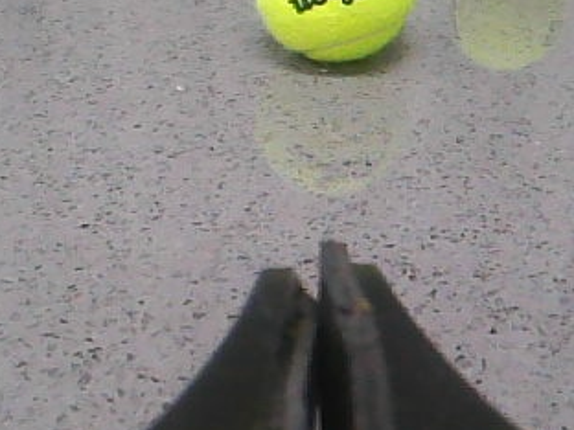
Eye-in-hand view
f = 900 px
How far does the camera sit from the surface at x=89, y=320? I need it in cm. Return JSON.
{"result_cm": 23.4}

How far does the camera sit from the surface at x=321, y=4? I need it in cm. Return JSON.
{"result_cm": 33.8}

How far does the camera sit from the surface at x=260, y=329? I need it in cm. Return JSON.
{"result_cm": 10.3}

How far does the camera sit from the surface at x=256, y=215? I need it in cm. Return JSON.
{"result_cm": 27.5}

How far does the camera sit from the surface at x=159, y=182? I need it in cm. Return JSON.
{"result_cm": 29.2}

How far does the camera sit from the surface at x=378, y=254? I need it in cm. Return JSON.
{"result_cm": 25.7}

